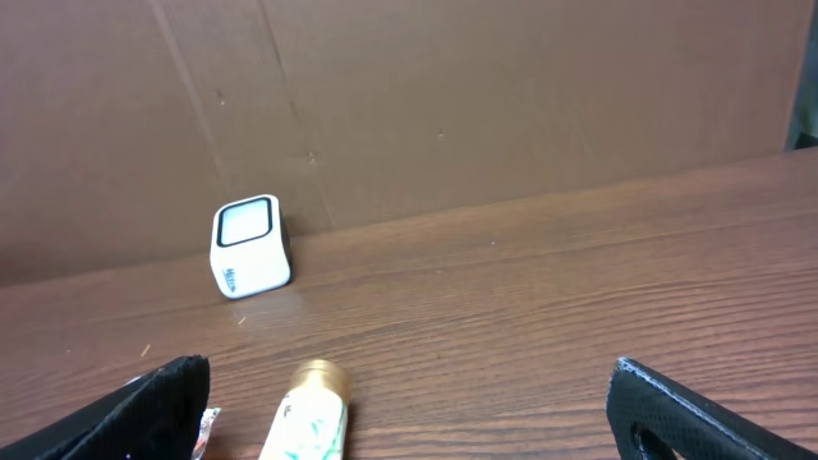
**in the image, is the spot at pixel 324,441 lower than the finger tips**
Yes.

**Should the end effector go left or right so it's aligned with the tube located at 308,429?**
Hmm, left.

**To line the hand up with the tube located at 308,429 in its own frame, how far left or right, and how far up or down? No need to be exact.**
It's 6cm to the left and 16cm down.

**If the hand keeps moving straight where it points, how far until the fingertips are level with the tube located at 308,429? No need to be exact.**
Approximately 12cm.

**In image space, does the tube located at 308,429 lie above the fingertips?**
No.

